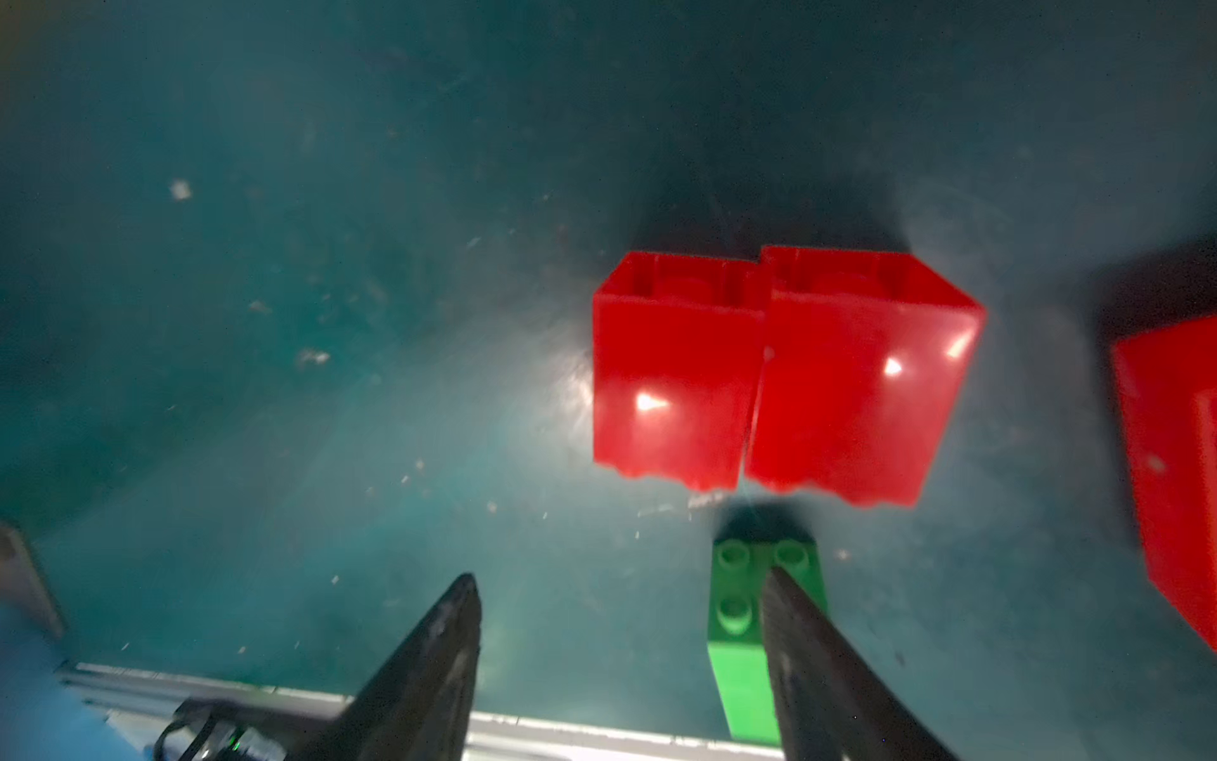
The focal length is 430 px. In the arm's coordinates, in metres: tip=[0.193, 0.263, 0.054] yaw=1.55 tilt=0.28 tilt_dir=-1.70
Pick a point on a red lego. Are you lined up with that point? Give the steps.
Red lego: pixel (678, 310)
Going straight down, the gripper lands at: (645, 463)
Gap right in the image ≈ 0.011 m
Gap up in the image ≈ 0.059 m
Image right, in the arm's axes = (cos(yaw), sin(yaw)) = (cos(1.55), sin(1.55)) = (0.021, 1.000)
Image up, in the arm's axes = (-sin(yaw), cos(yaw)) = (-1.000, 0.021)
Move = gap right · image right + gap up · image up = 0.011 · (0.021, 1.000) + 0.059 · (-1.000, 0.021) = (-0.059, 0.012) m
New position = tip + move = (0.193, 0.263) + (-0.059, 0.012) = (0.134, 0.275) m
Distance to move = √((-0.059)² + 0.012²) = 0.060 m
Lined up (within 0.02 m)? 0.060 ≥ 0.02, so no
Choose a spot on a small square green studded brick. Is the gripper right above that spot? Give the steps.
Small square green studded brick: pixel (745, 561)
Going straight down, the gripper lands at: (645, 463)
Gap right in the image ≈ 0.032 m
Gap up in the image ≈ -0.020 m
Image right, in the arm's axes = (cos(yaw), sin(yaw)) = (cos(1.55), sin(1.55)) = (0.021, 1.000)
Image up, in the arm's axes = (-sin(yaw), cos(yaw)) = (-1.000, 0.021)
Move = gap right · image right + gap up · image up = 0.032 · (0.021, 1.000) + (-0.020) · (-1.000, 0.021) = (0.021, 0.032) m
New position = tip + move = (0.193, 0.263) + (0.021, 0.032) = (0.214, 0.295) m
Distance to move = √(0.021² + 0.032²) = 0.038 m
Lined up (within 0.02 m)? 0.038 ≥ 0.02, so no
